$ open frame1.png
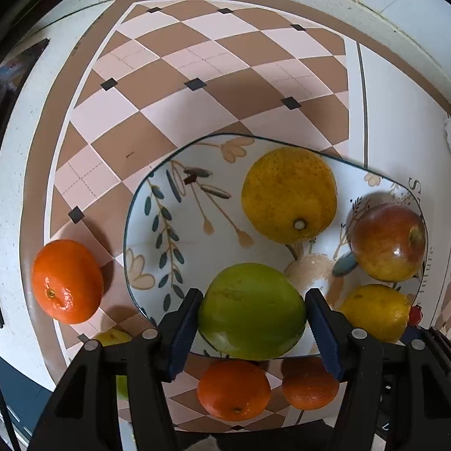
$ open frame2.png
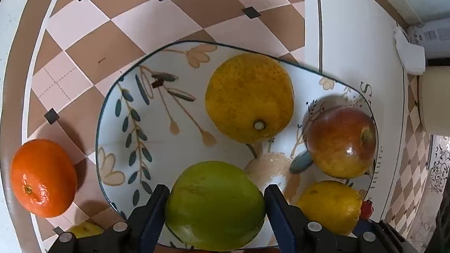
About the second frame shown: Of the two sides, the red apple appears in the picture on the right.
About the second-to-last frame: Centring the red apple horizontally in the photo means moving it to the left.
